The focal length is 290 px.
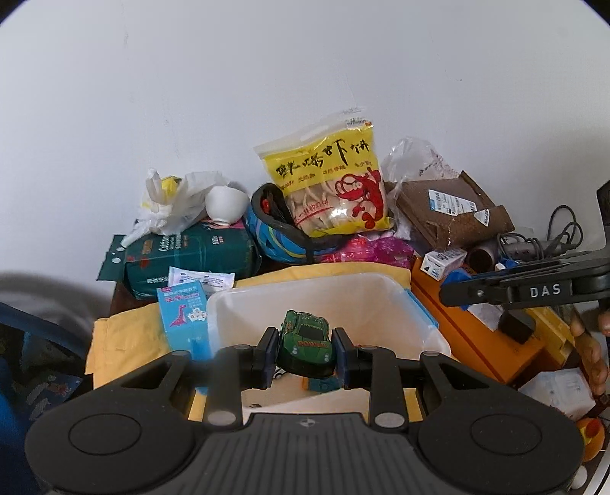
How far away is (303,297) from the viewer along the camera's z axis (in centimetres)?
39.8

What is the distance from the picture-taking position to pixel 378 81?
578 millimetres

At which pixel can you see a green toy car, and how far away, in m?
(307, 341), 0.132 m

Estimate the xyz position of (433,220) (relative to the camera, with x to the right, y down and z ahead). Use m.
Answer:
(0.265, -0.104, 0.537)

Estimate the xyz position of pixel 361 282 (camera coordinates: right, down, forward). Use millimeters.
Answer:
(85, 17, 422)

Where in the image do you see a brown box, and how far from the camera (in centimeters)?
(450, 213), 55.0 centimeters

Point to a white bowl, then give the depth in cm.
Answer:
(224, 204), 55.7 cm

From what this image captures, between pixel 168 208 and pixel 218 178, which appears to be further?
pixel 218 178

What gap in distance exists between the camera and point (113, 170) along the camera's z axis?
51.7 cm

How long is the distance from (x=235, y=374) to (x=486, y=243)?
2.094 ft

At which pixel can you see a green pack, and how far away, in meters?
(190,251), 0.508 meters

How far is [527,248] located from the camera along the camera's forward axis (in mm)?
492

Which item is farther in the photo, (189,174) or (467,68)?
(467,68)

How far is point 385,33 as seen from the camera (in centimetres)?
49.8

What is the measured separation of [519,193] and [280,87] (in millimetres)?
927

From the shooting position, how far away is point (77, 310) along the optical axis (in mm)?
672

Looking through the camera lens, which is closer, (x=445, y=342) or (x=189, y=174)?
(x=445, y=342)

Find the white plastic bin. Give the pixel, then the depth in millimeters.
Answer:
[396,297], 403 millimeters

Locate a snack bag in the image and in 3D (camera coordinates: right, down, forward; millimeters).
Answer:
(331, 183), at (57, -187, 583)

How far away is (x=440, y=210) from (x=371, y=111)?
30.8cm

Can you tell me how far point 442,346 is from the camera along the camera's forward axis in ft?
1.027

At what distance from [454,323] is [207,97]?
0.685 meters

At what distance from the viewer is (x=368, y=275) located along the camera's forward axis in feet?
1.382
